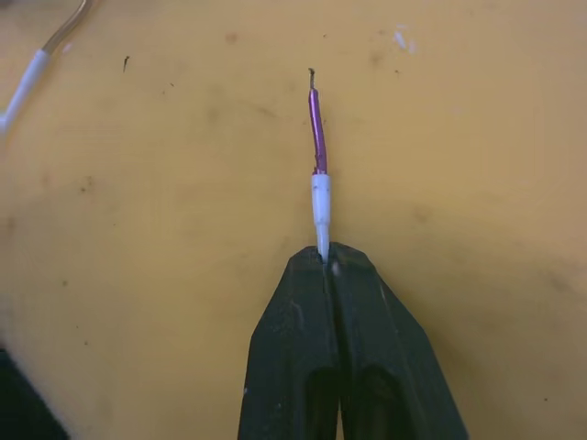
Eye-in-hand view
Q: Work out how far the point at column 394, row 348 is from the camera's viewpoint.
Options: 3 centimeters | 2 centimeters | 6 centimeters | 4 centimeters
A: 6 centimeters
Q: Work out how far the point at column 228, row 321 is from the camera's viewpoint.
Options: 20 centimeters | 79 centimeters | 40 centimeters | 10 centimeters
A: 10 centimeters
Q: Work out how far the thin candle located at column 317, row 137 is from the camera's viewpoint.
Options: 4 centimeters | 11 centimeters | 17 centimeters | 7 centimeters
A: 11 centimeters
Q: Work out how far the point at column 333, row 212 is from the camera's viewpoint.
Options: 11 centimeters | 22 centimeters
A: 11 centimeters
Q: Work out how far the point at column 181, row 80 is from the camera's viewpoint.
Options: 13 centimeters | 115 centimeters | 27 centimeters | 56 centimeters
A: 13 centimeters
